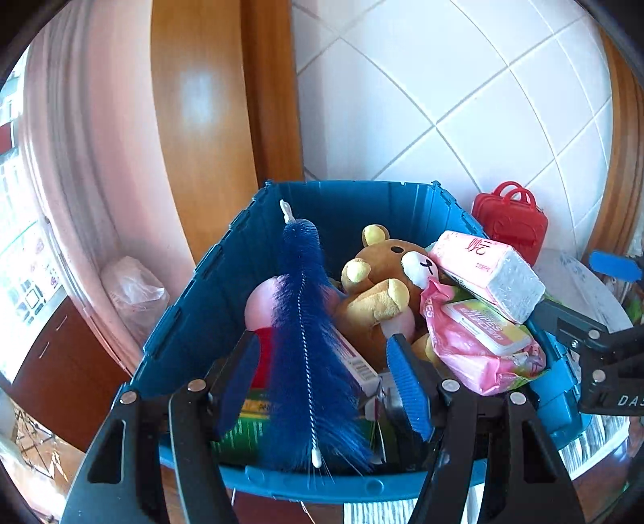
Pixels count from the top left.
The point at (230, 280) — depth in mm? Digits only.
320
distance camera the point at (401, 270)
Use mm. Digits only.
245
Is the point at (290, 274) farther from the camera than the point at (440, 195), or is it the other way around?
point at (440, 195)
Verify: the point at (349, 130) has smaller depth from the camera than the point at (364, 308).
nope
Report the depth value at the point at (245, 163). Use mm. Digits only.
588
